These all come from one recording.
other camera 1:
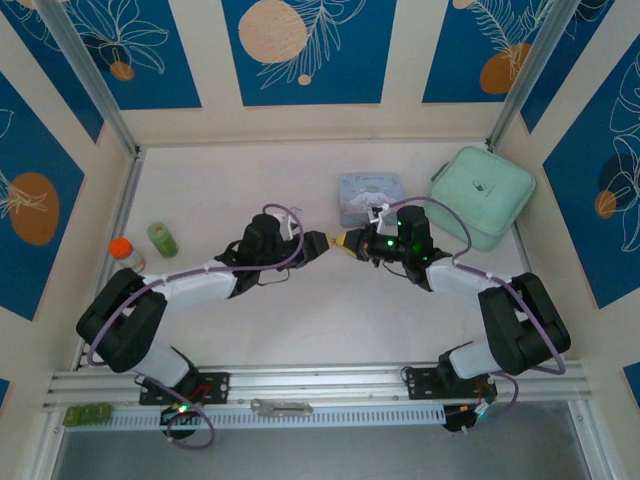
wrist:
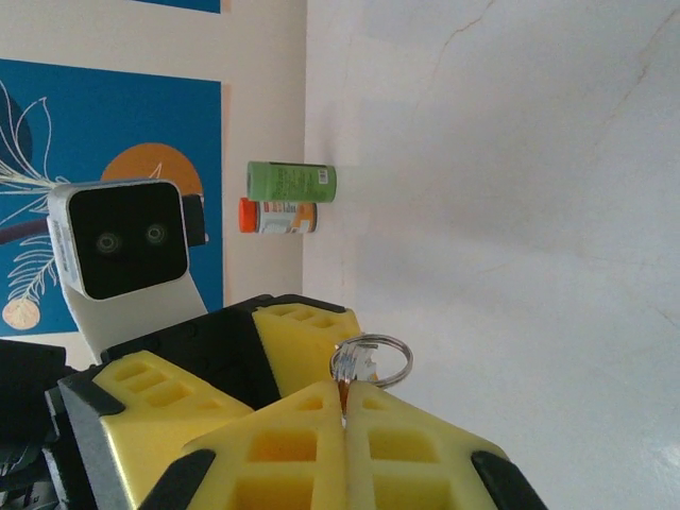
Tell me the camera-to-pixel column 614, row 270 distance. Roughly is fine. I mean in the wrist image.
About 18 centimetres
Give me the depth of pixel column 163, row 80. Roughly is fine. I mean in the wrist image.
About 67 centimetres
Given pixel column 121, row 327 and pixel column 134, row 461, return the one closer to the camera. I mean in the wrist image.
Pixel column 134, row 461
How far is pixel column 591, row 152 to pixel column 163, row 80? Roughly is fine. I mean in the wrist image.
About 67 centimetres
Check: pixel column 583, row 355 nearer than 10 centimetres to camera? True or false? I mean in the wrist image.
False
